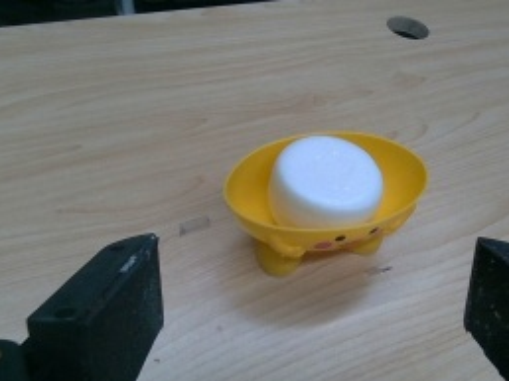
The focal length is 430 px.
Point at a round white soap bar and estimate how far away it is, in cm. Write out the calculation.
Location: (326, 182)
Edge pixels: (271, 182), (381, 182)
Apparent size = 381 − 271 = 110 px
Actual size ≈ 6.3 cm
Distance from the camera = focal length × actual size ÷ apparent size = 430 × 6.3 ÷ 110 = 24.6 cm
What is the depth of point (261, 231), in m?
0.230
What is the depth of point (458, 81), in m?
0.433
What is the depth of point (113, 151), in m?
0.317
